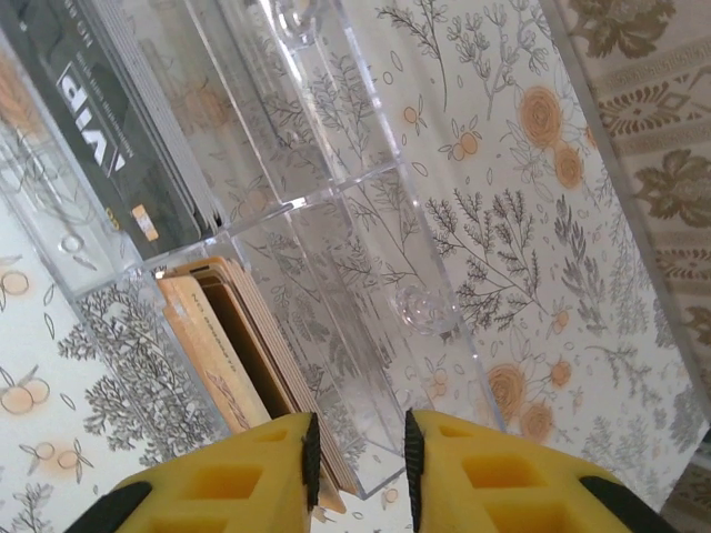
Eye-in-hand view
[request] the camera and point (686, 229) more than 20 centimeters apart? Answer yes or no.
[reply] yes
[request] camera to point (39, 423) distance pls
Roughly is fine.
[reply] 16 centimeters
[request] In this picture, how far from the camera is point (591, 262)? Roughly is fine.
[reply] 31 centimeters
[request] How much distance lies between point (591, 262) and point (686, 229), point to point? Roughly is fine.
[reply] 10 centimeters
